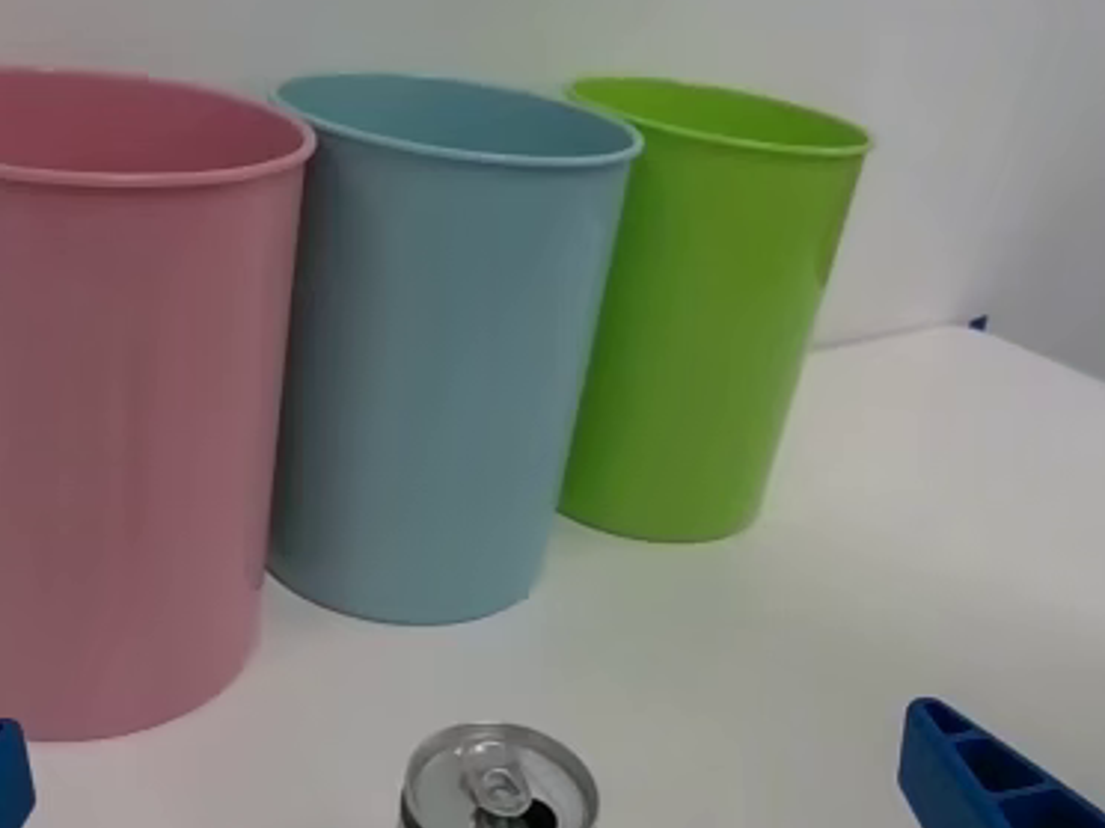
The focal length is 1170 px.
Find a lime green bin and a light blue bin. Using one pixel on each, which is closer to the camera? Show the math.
Lime green bin: at (726, 241), depth ~ 56.8 cm
Light blue bin: at (450, 286), depth ~ 46.9 cm
Comparison: 46.9 < 56.8
Closer: light blue bin
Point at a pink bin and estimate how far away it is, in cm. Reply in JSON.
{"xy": [72, 354], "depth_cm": 37.8}
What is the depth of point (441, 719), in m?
0.49
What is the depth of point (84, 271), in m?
0.36
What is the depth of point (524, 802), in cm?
30.8
